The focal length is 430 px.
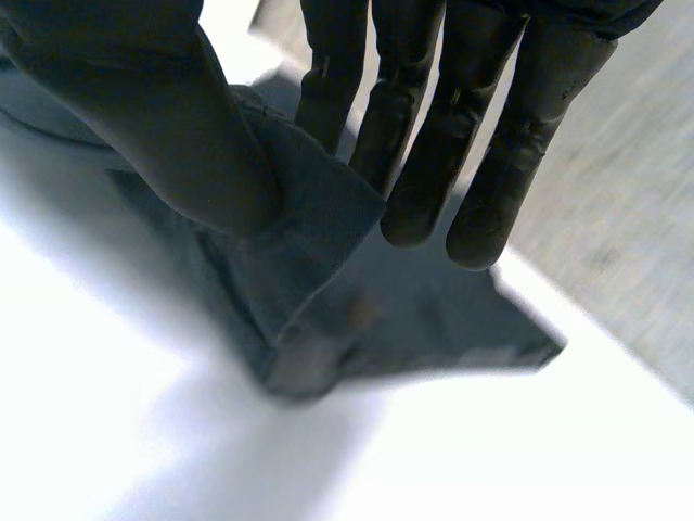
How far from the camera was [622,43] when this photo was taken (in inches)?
20.37

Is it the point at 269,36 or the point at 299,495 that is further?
the point at 269,36

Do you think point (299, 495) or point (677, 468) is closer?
point (299, 495)

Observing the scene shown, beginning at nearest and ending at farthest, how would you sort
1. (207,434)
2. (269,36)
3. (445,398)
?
(207,434) → (445,398) → (269,36)

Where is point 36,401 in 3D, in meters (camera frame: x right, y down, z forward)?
(-0.215, 0.101, 0.296)

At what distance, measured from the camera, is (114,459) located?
0.969 ft

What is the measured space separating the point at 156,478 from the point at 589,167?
57.9 centimetres

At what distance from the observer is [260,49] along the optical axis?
0.883 meters

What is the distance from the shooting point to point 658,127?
50.0 cm

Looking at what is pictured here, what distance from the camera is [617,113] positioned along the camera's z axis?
0.524 m

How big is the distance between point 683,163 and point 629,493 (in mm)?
387

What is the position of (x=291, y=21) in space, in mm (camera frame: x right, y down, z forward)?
(-102, -460, 830)

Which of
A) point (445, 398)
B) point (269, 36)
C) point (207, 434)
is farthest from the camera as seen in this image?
point (269, 36)

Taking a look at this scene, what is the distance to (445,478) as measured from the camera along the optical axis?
15.95 inches

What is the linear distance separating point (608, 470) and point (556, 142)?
41.2 cm

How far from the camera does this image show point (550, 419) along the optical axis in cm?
51.7

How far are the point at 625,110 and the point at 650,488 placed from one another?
1.509 ft

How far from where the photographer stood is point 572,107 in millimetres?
553

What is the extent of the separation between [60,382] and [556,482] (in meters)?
0.488

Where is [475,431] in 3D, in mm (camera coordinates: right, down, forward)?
(143, 188, 458)

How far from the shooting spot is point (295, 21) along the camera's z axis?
0.822 meters

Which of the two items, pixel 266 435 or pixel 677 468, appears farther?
pixel 677 468

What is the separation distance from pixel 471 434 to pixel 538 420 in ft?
0.368
